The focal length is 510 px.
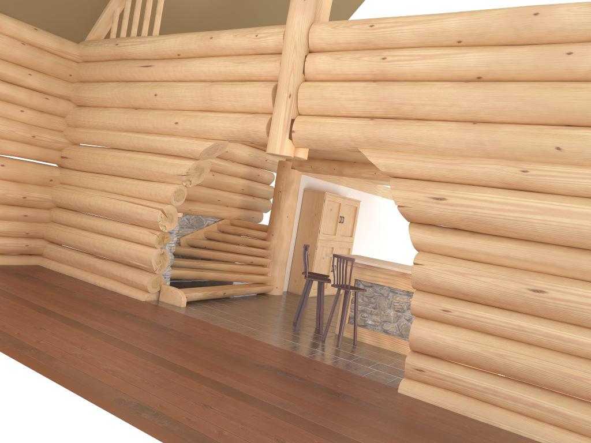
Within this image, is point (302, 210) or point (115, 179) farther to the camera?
point (302, 210)

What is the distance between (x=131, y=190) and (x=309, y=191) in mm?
4240

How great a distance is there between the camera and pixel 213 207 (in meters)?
11.2

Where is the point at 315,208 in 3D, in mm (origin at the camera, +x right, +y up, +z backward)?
(465, 295, -11612)

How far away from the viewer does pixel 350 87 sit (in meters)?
6.61

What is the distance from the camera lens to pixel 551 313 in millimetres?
5170

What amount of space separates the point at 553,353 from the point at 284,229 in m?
6.71

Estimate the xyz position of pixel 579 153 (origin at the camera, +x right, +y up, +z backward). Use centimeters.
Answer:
(284, 68, -513)

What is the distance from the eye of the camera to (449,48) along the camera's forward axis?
6.06 metres

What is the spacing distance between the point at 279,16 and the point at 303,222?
16.5ft

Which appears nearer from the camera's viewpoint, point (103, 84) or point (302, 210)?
point (103, 84)

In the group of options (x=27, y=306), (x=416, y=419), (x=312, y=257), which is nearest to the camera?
(x=416, y=419)

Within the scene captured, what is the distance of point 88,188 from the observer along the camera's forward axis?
963 centimetres

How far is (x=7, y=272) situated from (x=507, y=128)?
8.21m

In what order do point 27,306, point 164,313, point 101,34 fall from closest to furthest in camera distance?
point 27,306, point 164,313, point 101,34

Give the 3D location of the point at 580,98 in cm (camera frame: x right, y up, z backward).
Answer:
(287, 123, -515)

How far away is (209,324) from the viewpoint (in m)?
7.55

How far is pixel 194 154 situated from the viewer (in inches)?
319

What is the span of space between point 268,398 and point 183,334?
2.16m

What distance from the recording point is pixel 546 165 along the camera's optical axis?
5.34 m

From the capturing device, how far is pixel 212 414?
442cm

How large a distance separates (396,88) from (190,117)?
3.45 metres

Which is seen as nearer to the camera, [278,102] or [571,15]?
[571,15]
